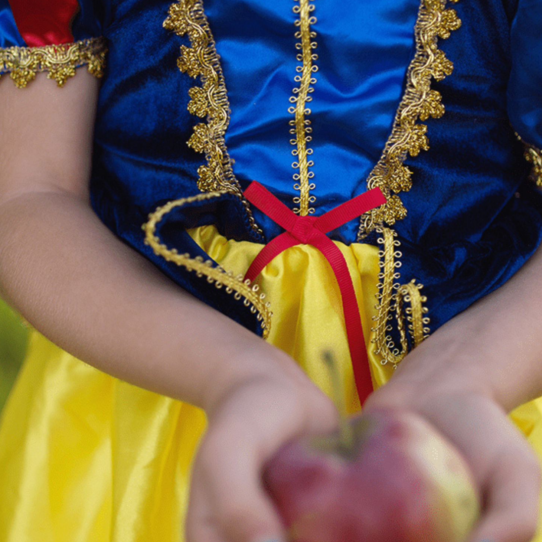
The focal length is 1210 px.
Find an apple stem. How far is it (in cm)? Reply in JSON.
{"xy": [339, 400], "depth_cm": 46.5}
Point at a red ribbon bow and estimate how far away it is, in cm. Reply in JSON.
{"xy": [332, 254], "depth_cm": 54.8}
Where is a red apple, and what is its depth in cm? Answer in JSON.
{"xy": [375, 498], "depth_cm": 41.5}
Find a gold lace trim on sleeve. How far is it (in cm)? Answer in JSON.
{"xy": [30, 64], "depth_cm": 55.1}
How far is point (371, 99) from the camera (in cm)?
55.1
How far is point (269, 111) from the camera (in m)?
0.556
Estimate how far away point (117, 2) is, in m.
0.566
